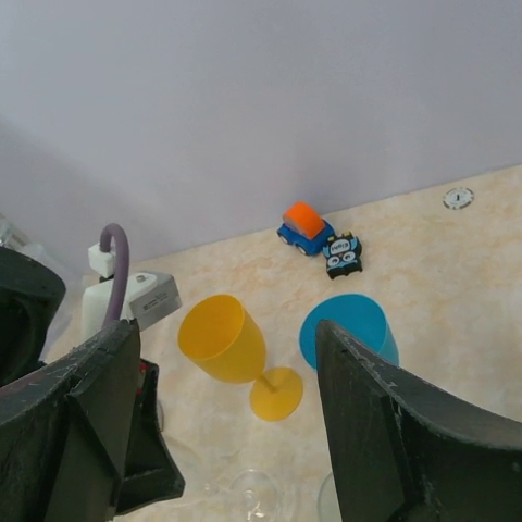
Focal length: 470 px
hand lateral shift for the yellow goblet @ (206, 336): 1.2 inches to the left.
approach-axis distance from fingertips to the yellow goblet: 8.0 inches.
